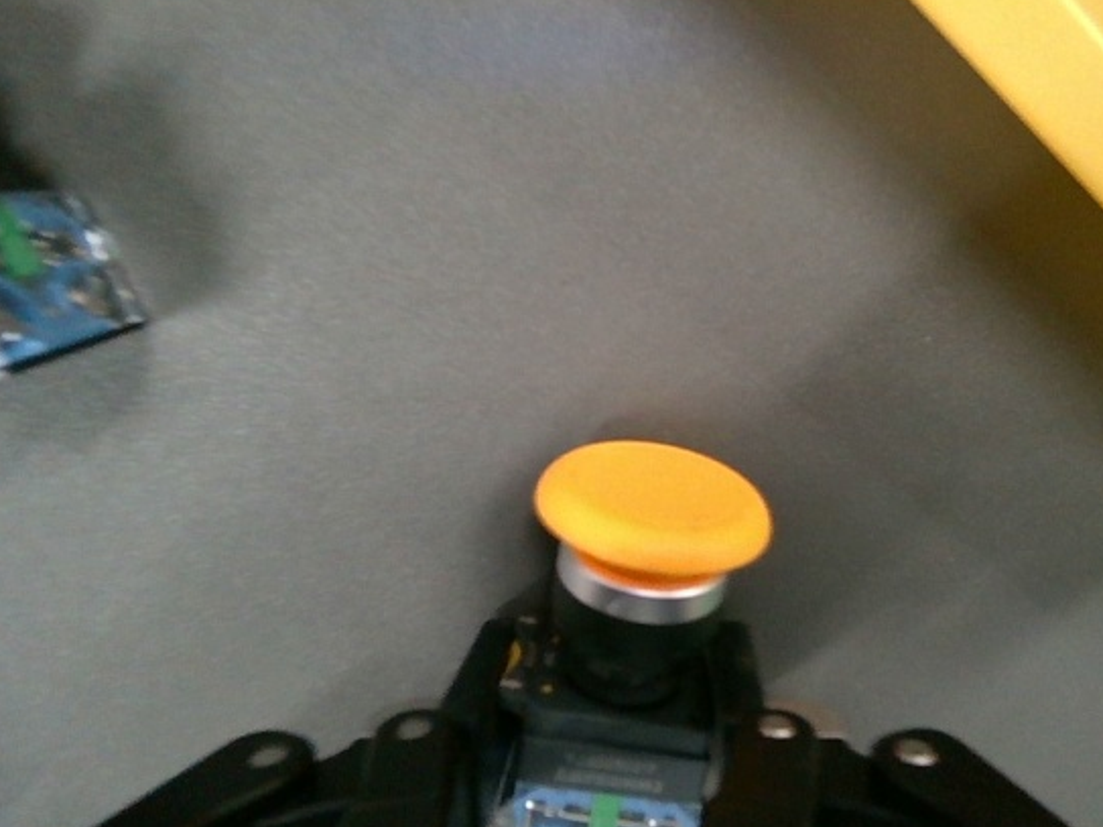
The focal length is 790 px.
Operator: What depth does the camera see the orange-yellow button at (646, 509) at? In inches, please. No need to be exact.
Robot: 5 inches
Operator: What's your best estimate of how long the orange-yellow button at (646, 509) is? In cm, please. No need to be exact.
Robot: 4 centimeters
